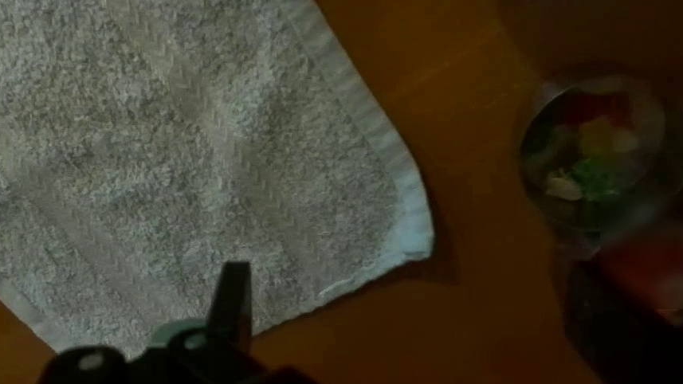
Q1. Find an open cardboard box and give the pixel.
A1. can't see any open cardboard box

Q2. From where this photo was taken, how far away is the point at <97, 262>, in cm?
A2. around 30.4 cm

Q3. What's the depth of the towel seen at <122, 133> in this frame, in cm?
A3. around 27.3 cm

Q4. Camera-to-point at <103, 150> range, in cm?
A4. around 27.8 cm

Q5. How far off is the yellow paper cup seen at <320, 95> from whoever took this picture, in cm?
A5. can't see any yellow paper cup

